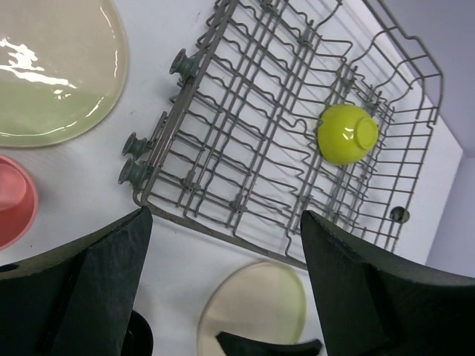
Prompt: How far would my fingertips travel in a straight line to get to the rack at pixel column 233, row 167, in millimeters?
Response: About 273 millimeters

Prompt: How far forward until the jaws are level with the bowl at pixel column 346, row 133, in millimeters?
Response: About 280 millimeters

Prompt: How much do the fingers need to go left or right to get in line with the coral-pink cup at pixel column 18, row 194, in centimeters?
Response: 22.0 centimeters to the left

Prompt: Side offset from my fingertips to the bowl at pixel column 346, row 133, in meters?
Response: 0.182 meters to the right

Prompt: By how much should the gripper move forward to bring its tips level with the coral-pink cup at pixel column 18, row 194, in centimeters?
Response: About 9.3 centimeters

